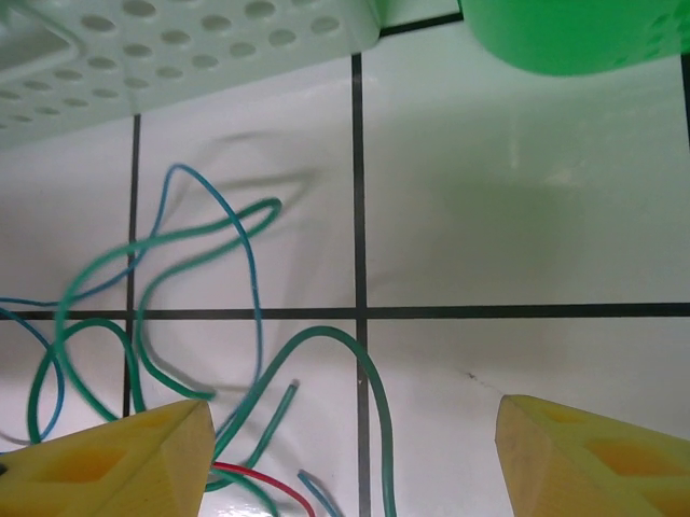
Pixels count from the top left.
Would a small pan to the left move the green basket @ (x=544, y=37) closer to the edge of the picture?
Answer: Yes.
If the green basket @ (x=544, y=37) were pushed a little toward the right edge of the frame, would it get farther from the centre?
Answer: Yes.
